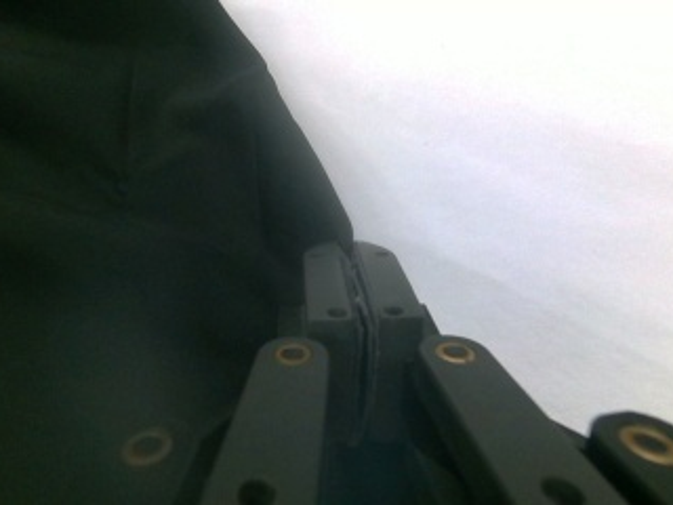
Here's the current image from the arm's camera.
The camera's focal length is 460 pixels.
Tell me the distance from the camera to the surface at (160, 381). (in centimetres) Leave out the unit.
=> 10.4
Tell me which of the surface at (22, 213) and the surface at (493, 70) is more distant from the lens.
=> surface at (493, 70)
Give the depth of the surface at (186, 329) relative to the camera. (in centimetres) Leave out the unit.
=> 11.2
